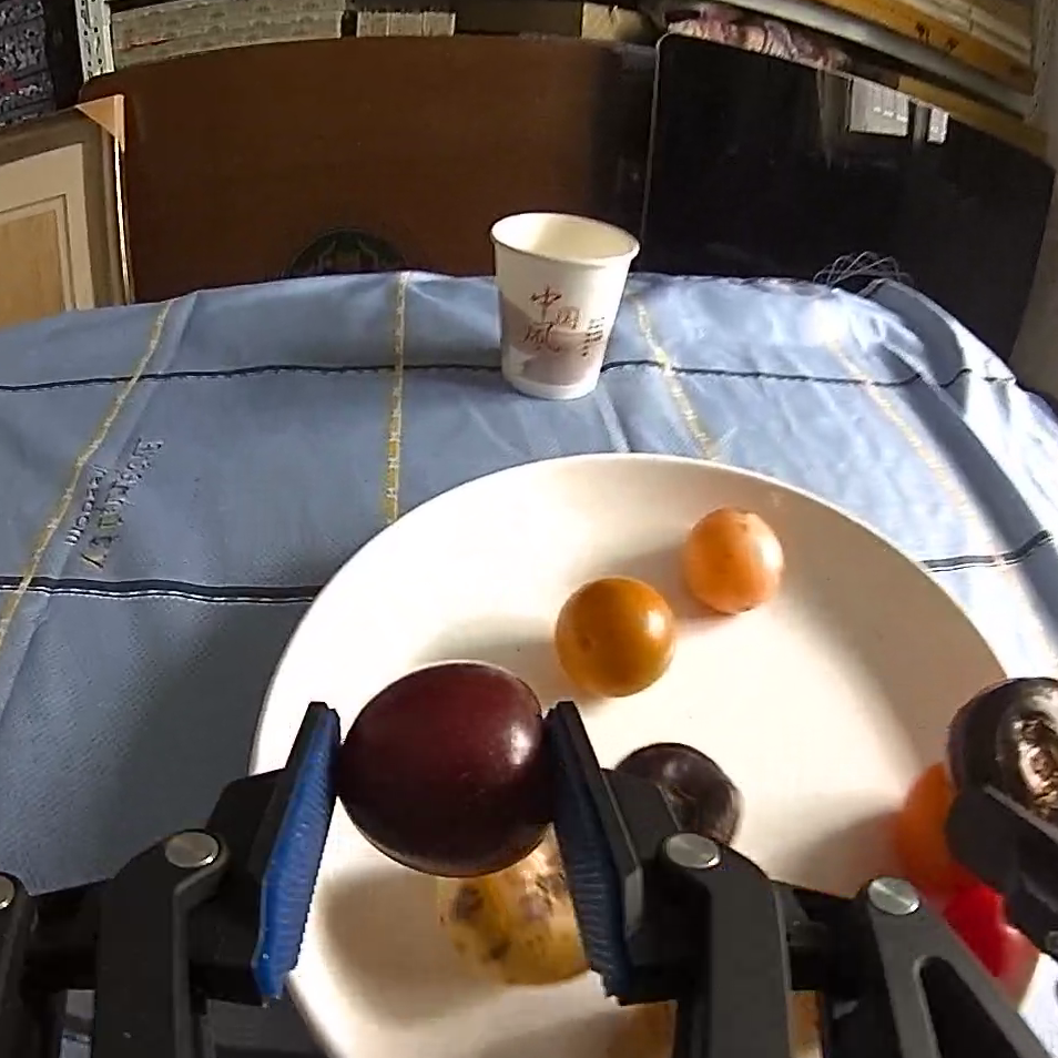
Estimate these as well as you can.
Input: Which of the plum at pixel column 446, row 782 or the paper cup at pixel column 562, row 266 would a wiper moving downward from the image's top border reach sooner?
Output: The paper cup.
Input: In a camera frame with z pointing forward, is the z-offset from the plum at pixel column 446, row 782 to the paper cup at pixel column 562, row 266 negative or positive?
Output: Positive.
